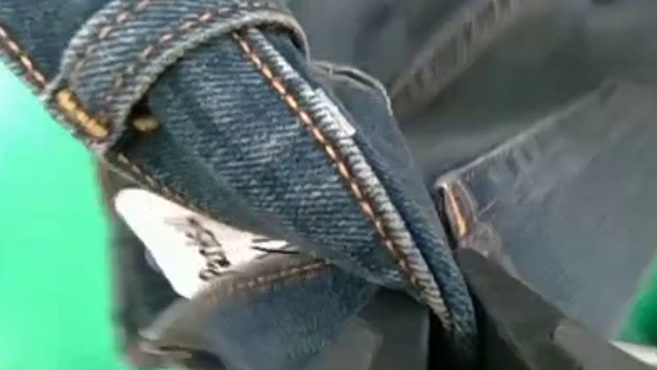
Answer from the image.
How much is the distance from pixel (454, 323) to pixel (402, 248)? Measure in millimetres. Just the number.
14
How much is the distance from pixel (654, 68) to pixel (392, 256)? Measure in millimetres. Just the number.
272
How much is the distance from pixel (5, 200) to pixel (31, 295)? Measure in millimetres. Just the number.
58
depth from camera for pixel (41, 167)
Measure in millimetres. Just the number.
340
